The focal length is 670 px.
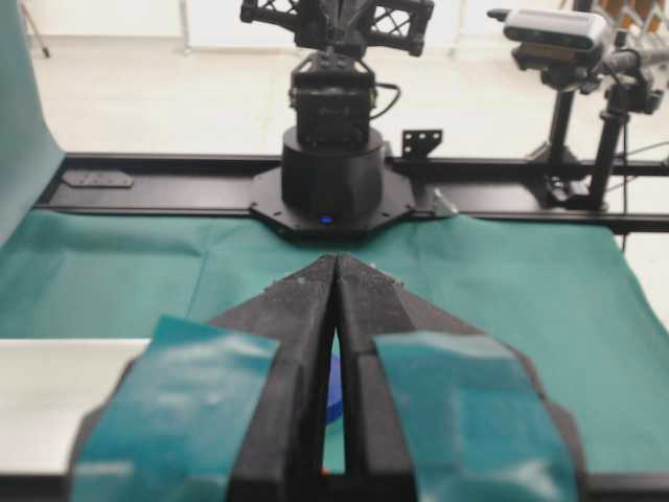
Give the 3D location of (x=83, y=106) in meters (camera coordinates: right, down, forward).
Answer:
(-1.220, -0.708, 3.362)

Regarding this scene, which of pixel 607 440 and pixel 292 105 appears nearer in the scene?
pixel 607 440

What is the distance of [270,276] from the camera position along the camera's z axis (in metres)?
0.708

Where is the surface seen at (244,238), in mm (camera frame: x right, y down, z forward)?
(-93, -8, 777)

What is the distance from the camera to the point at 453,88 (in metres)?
3.769

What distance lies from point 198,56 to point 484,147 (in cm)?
206.7

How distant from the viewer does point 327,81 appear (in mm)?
788

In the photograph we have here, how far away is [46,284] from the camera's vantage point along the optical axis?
693 millimetres

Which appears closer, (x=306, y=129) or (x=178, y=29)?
(x=306, y=129)

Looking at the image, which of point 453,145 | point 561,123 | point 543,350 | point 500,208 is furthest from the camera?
point 453,145

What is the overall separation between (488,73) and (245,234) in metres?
3.579

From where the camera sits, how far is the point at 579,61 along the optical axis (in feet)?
2.430

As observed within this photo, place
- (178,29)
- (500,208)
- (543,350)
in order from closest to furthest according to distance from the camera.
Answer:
(543,350)
(500,208)
(178,29)

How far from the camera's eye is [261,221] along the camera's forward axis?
81.2cm

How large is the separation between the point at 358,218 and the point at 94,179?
387mm

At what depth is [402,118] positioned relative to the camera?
3338 millimetres

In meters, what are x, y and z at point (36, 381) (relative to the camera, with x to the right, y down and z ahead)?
(-0.240, 0.113, 0.553)

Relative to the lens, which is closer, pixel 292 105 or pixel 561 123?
pixel 292 105

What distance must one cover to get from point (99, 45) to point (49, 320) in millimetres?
4201

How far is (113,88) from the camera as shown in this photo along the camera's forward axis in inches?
142.92

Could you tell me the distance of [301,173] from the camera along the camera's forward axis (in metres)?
0.794

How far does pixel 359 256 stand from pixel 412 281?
73 millimetres

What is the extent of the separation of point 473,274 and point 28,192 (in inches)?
21.70
